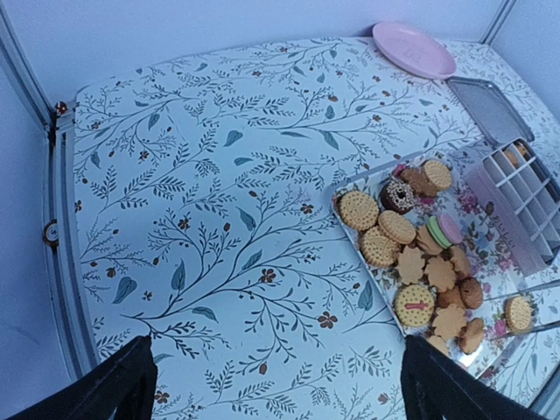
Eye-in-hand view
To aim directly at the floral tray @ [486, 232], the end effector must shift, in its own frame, down.
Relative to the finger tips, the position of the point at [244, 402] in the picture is lower.
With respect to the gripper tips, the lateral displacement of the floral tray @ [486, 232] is 29.0 cm right.
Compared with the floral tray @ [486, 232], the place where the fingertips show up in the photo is lower.
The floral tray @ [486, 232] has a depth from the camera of 34.7 cm.
